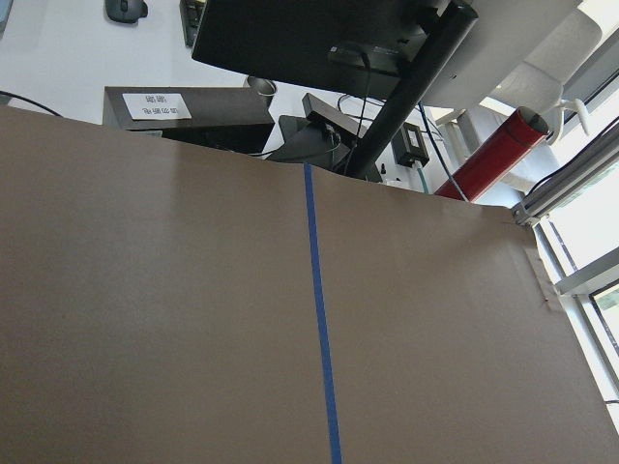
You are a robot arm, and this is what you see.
i need the depth for the surface at (96, 210)
Roughly is fine. Write numbers in words. Answer: forty-four centimetres
Where in the image can you see the monitor stand? Answer: (387, 106)
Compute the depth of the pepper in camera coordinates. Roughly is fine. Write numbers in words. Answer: no pepper in view
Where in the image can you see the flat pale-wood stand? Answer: flat pale-wood stand not visible
Give the depth of the surface at (242, 20) relative to the camera. Roughly is fine. Write numbers in words. Answer: fifty-four centimetres
